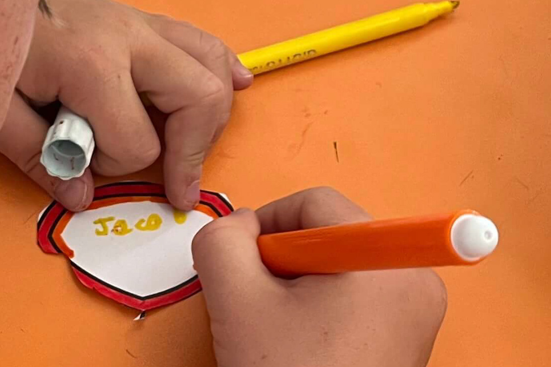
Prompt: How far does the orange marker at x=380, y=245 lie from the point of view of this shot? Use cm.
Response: That's 65.2 centimeters.

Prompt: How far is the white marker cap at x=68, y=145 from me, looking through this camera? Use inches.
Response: 29.9 inches.

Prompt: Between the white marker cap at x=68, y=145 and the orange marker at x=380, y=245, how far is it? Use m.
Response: Roughly 0.176 meters.

